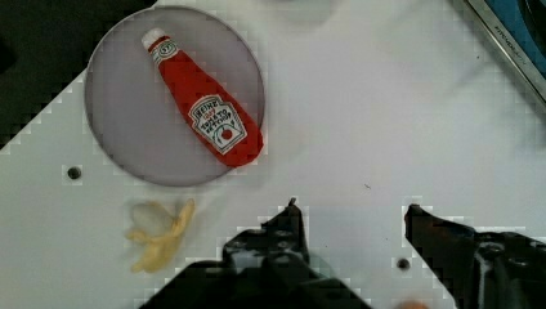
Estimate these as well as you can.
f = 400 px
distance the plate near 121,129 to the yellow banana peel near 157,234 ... 14.6 centimeters
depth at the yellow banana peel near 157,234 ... 52.9 centimeters
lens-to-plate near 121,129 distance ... 50.8 centimeters
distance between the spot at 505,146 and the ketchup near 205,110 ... 41.2 centimeters
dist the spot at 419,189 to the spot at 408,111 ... 10.9 centimeters
